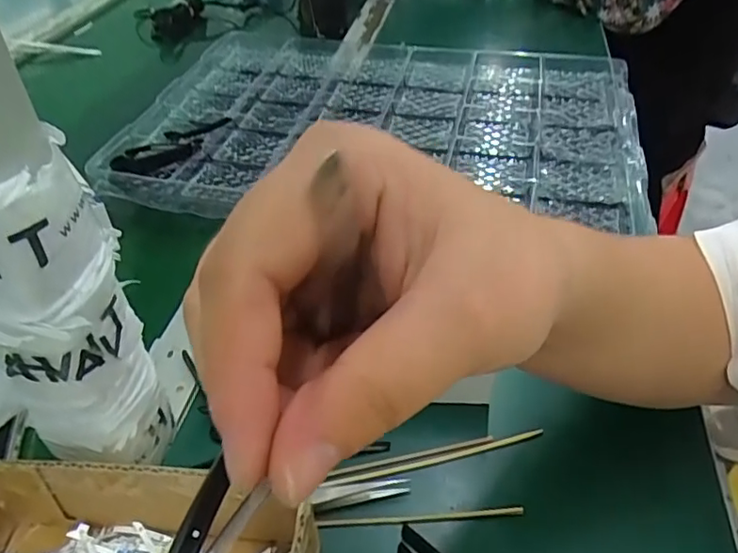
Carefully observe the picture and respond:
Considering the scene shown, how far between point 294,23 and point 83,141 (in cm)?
36.3

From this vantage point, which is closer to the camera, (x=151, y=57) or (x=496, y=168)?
(x=496, y=168)

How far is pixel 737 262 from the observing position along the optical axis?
0.273 meters

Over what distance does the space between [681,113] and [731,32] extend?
138 millimetres

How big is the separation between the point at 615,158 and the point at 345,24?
49.1 centimetres

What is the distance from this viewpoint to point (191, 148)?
0.488 m

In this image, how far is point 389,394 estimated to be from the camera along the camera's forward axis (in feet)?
0.389

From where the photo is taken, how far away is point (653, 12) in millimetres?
779

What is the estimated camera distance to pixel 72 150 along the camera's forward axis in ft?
2.797

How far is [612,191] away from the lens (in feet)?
1.512

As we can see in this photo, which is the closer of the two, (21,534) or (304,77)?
(21,534)

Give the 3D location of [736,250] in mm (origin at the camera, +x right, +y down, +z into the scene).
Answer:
(173, -12, 275)

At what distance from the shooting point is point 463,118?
1.805 ft

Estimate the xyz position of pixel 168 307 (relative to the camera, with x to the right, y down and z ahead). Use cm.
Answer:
(-19.6, 3.0, 57.2)

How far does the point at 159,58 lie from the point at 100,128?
13.2 centimetres

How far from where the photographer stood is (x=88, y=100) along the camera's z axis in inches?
31.92

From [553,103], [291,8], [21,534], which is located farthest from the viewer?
[291,8]

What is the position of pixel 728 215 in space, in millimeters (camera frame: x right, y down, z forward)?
(995, -168, 1619)

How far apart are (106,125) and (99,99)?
41 mm

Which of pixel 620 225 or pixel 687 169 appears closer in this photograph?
pixel 620 225

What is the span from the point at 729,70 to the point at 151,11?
92.6cm

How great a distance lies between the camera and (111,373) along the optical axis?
26.1cm

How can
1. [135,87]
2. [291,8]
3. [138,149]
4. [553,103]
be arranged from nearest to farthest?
[138,149], [553,103], [135,87], [291,8]
